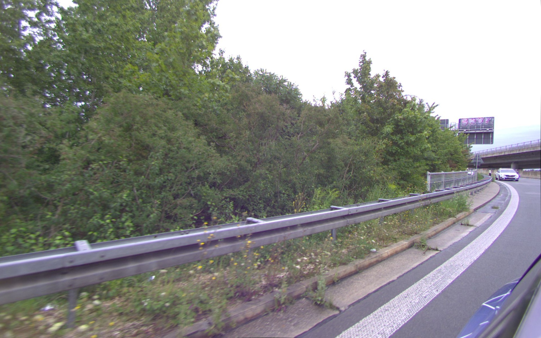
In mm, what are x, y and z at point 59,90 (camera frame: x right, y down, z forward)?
(-7239, -2525, 9764)

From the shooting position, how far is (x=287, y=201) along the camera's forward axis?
7547mm

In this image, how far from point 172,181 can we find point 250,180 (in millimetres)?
1835

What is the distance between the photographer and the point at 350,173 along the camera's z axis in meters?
9.79

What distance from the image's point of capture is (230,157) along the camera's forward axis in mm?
6346

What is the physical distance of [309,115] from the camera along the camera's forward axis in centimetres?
811

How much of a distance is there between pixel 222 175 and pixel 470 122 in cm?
5313

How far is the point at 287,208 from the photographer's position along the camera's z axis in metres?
7.49

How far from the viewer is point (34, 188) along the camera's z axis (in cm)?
523

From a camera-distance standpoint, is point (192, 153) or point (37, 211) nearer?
point (37, 211)

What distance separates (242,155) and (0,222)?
4.58 meters

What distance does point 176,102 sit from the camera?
7.56 m

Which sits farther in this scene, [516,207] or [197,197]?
[516,207]

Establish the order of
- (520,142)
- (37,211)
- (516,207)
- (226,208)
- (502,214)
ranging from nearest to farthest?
(37,211) < (226,208) < (502,214) < (516,207) < (520,142)

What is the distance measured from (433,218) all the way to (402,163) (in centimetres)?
778

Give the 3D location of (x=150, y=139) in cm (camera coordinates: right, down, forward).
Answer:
(-216, -46, 516)

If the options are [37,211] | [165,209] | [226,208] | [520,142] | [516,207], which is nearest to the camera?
[37,211]

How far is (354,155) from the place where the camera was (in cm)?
964

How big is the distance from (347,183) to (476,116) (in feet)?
162

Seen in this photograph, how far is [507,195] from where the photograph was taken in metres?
15.3

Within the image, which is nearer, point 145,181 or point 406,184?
point 145,181

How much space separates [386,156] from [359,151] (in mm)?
5591

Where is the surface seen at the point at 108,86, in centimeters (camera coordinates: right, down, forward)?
(-315, -153, 559)
